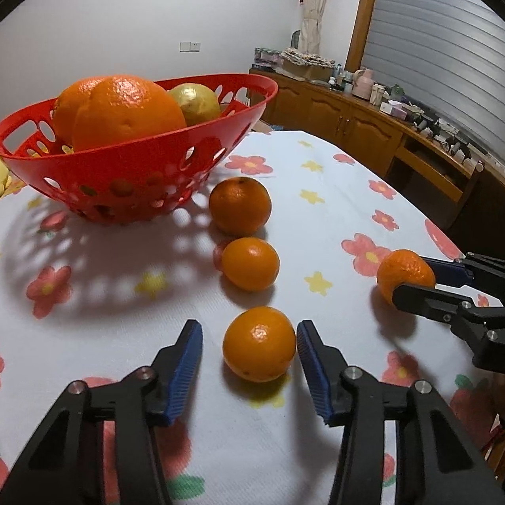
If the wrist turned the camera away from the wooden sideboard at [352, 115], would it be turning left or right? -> Left
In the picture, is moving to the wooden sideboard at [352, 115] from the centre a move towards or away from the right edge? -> Towards
